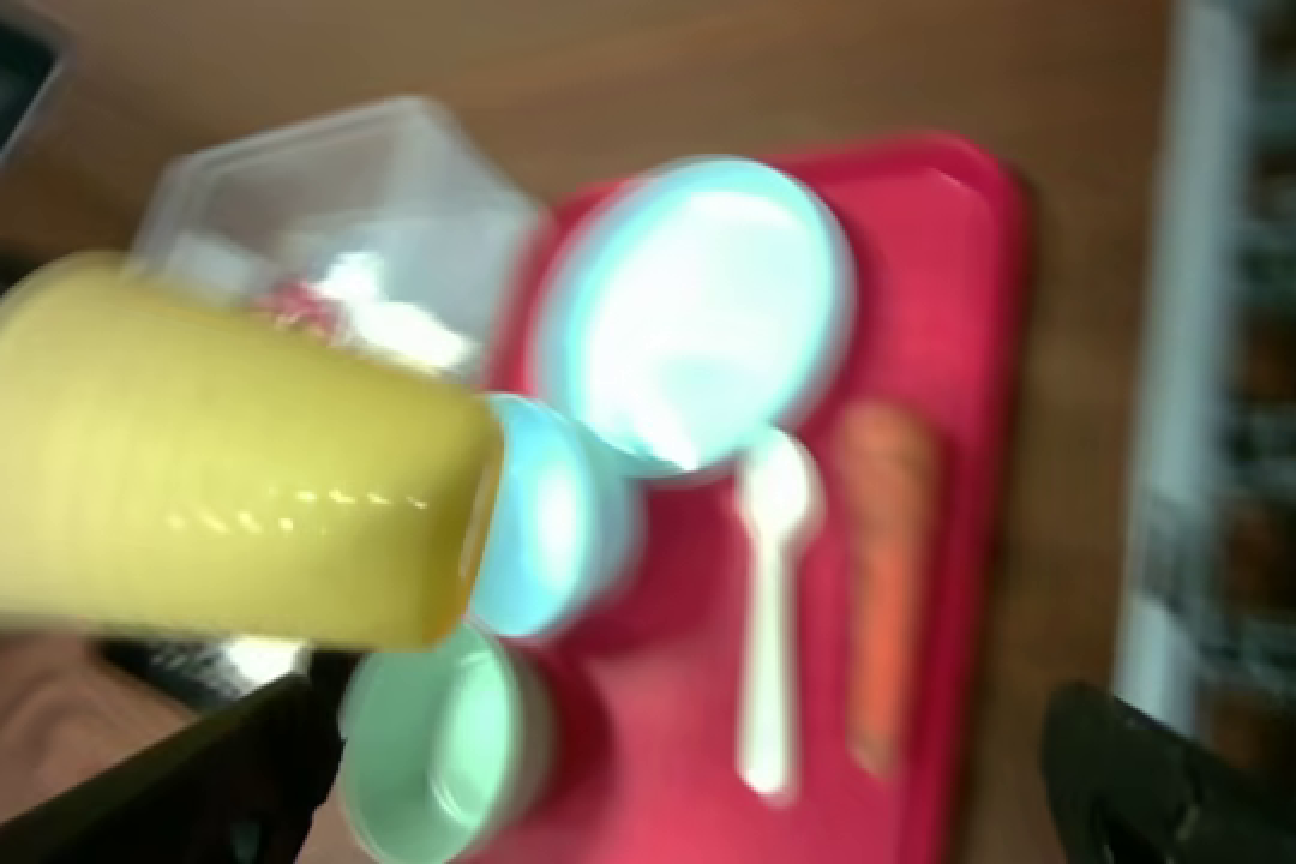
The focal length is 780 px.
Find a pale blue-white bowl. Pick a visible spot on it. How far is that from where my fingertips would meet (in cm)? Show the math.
Where the fingertips would meet: pixel (681, 716), depth ≈ 9.5 cm
Pale blue-white bowl: pixel (565, 526), depth ≈ 37.9 cm
Ahead = object depth - fingertip depth = 37.9 - 9.5 = 28.4 cm
Right of the fingertips ≈ -5.7 cm
Down from the fingertips ≈ 1.2 cm
Total distance = √(ahead² + right² + down²) = √(28.4² + (-5.7)² + 1.2²) = 29.0 cm
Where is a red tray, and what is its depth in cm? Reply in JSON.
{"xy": [646, 802], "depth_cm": 35.7}
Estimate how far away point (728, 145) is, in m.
0.464
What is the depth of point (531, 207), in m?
0.536
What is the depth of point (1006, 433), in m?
0.329
